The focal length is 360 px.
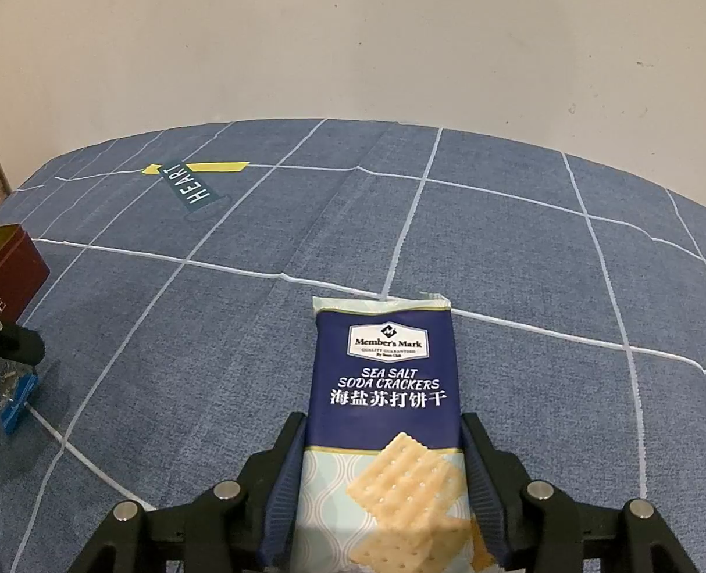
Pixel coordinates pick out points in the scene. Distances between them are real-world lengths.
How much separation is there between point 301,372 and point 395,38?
0.323 m

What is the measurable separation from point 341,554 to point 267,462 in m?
0.033

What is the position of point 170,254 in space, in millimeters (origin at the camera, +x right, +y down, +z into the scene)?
(-118, -23, 210)

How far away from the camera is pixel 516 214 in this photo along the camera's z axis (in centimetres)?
21.8

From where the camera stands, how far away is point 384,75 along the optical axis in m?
0.320

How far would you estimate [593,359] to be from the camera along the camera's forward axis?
13.4cm

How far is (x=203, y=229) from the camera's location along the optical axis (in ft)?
0.741

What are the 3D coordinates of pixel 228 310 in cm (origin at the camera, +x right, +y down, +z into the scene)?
(-6.1, 1.1, 16.9)

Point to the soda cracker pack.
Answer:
[387, 419]

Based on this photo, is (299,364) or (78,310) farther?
(78,310)

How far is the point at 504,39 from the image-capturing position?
0.834 ft

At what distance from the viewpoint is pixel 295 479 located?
0.090 m

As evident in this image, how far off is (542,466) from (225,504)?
10.6 centimetres

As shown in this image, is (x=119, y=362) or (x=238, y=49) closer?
(x=119, y=362)

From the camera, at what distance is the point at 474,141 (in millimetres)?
310

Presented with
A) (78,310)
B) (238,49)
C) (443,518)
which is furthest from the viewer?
(238,49)

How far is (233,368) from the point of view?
0.475 feet

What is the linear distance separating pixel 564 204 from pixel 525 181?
0.126 feet
